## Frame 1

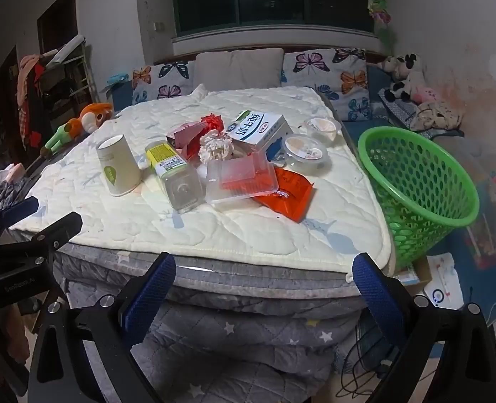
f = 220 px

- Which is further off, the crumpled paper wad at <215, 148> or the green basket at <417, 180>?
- the green basket
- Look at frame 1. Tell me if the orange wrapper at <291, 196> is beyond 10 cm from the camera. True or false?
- true
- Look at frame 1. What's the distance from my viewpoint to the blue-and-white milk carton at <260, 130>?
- around 30.1 cm
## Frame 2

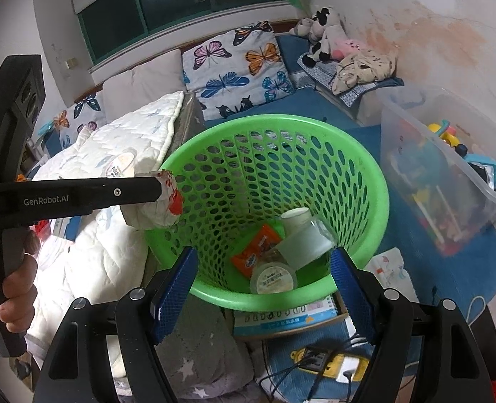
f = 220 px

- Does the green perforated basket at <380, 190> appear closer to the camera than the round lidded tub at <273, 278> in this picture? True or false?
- true
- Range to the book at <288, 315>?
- around 34.9 cm
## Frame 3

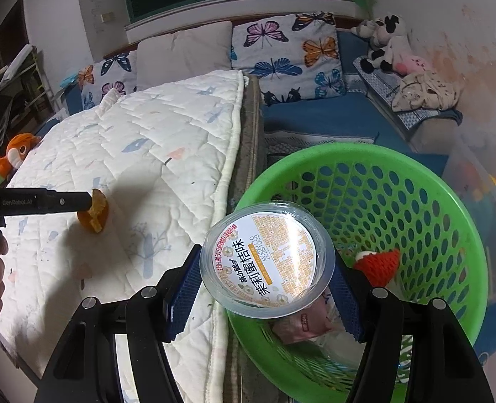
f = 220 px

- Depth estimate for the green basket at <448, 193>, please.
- around 17.1 cm
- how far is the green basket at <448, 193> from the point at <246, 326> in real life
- around 24.9 cm
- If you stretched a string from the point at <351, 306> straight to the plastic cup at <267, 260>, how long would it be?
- around 5.3 cm
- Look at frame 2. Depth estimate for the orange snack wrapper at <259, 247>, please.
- around 42.2 cm
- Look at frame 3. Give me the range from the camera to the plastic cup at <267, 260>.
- around 11.4 cm
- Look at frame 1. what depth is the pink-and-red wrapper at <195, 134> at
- around 32.8 cm
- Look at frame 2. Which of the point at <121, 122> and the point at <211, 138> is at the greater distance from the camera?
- the point at <121, 122>
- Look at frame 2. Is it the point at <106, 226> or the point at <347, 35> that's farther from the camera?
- the point at <347, 35>
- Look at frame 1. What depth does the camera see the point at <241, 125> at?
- around 34.0 cm
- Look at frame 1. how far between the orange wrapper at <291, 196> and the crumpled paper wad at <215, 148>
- around 12.7 cm
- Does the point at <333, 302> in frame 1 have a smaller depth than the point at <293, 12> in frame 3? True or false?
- true
